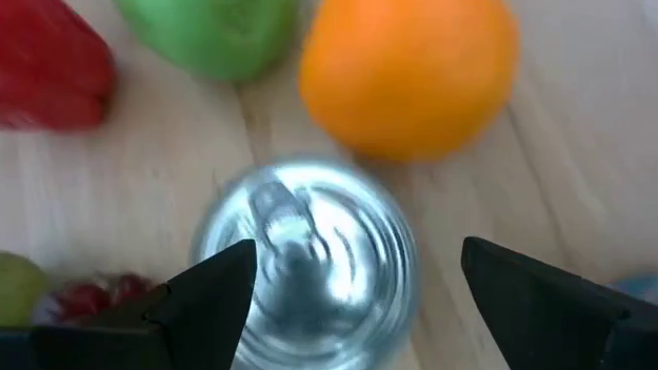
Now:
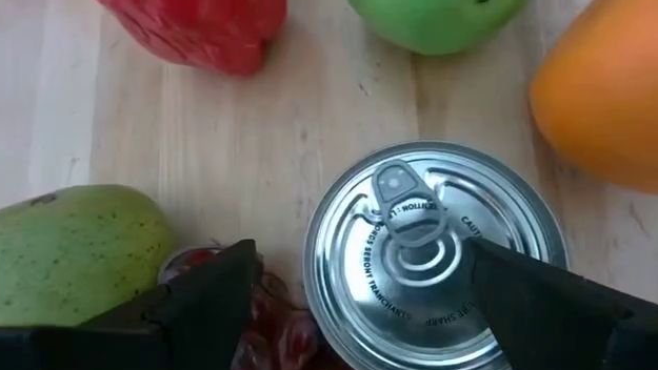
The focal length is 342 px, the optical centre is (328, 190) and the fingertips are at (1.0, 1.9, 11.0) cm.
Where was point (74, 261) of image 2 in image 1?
out of view
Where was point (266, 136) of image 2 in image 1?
[121, 181]
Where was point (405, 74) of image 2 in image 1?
[231, 98]
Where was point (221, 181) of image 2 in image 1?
[88, 232]
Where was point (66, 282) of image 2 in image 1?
out of view
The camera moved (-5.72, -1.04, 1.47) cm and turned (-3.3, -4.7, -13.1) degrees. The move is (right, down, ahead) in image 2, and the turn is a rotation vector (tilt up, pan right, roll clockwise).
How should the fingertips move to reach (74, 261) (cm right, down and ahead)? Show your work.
In image 1: out of view, so can't triangulate
Estimated depth ~ 11.3 cm
Right of the camera = (x - centre x) * depth / focal length = (74 - 328) * 11.3 / 342 = -8.4 cm
Down from the camera = (y - centre y) * depth / focal length = (261 - 190) * 11.3 / 342 = 2.3 cm
From the fingertips = (right, down, depth) - fingertips = (-8.4, 2.3, 11.3) - (1.0, 1.9, 11.0) = (-9.4, 0.4, 0.3) cm
Between the fingers? no
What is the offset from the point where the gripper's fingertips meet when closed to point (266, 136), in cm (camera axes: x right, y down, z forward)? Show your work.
In image 1: (121, 181)
Lens distortion: small
Corrected for the turn = (121, 181) rotated by (3.3, 4.7, 13.1) degrees = (165, 120)
Shift in x = 165 - 266 = -101 px
Pixels from centre = 165 - 328 = -163 px
Depth = (focal length * move right - pixels from centre * move ahead) / shift = (342 * (-5.72) - (-163) * 1.47) / (-101) = (-1956.24 - (-239.61)) / (-101) = -1716.63 / (-101) = 17.0 cm
Right of the camera = (x - centre x) * depth / focal length = (266 - 328) * 17.0 / 342 = -3.1 cm
Down from the camera = (y - centre y) * depth / focal length = (136 - 190) * 17.0 / 342 = -2.7 cm
From the fingertips = (right, down, depth) - fingertips = (-3.1, -2.7, 17.0) - (1.0, 1.9, 11.0) = (-4.1, -4.6, 6.0) cm
Between the fingers? no
